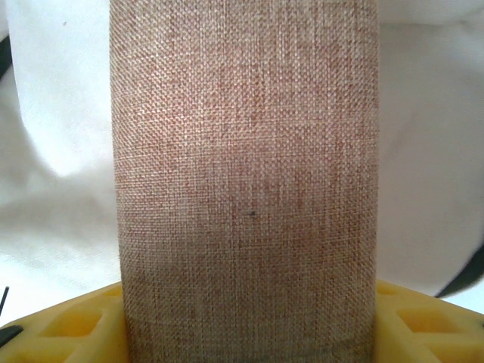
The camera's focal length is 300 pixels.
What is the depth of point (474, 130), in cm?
12.9
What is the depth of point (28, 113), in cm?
18.6
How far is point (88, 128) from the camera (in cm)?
17.4
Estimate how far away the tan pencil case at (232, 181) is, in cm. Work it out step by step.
True size ≈ 5.7 cm
Opposite edges: (116, 181), (377, 181)
Size in pixels = 377 - 116 = 261 px
Depth = focal length · true size / size in pixels = 300 · 5.7 / 261 = 6.6 cm
